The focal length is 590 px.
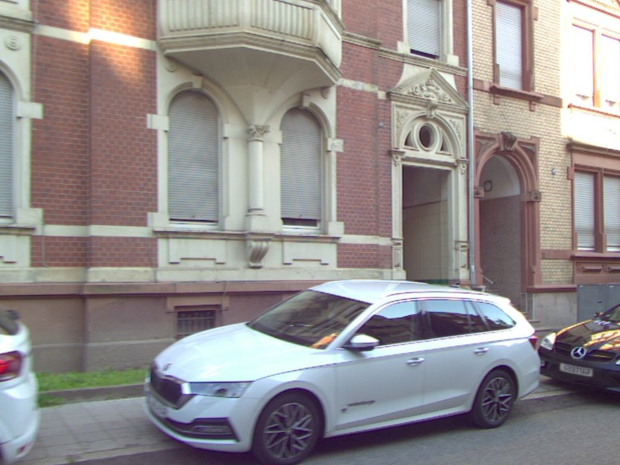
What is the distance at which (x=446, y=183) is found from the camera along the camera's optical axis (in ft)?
44.5

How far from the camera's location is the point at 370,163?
11.9 m

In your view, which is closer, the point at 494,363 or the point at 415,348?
the point at 415,348

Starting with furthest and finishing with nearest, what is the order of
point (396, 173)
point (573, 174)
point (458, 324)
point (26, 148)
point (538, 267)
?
point (573, 174) → point (538, 267) → point (396, 173) → point (26, 148) → point (458, 324)

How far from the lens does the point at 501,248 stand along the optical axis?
15416 mm

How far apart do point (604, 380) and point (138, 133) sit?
759cm

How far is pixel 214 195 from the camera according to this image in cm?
1021

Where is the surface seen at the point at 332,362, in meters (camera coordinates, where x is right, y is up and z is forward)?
(0.20, -1.12, 5.23)

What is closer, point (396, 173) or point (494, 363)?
point (494, 363)

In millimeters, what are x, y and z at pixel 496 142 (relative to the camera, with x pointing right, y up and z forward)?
(4417, 2047, 14252)

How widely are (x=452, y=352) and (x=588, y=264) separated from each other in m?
11.4

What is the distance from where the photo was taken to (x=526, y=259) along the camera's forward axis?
14.8m

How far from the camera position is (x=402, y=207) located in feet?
49.5

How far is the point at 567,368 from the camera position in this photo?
318 inches

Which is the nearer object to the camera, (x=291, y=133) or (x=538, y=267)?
(x=291, y=133)

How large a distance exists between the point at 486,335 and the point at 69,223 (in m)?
6.29

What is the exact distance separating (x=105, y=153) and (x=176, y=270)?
6.79 feet

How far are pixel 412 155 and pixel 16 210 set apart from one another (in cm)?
799

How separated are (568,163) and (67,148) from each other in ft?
40.8

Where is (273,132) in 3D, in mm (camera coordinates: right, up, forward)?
(-681, 1736, 10724)

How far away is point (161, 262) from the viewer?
30.9 feet

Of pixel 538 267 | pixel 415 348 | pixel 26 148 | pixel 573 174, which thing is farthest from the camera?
pixel 573 174

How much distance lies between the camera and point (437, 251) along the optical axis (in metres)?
13.8
